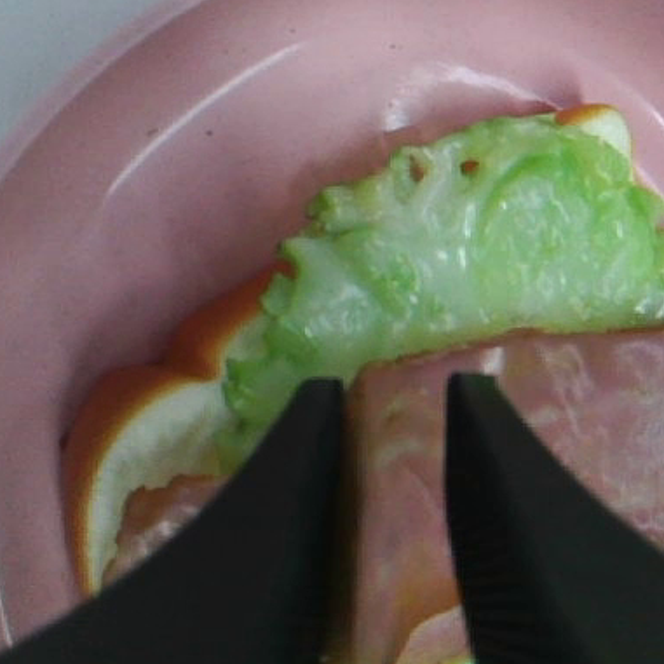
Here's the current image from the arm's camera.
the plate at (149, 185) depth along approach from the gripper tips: 4.4 cm
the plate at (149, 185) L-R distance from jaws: 4.3 cm to the left
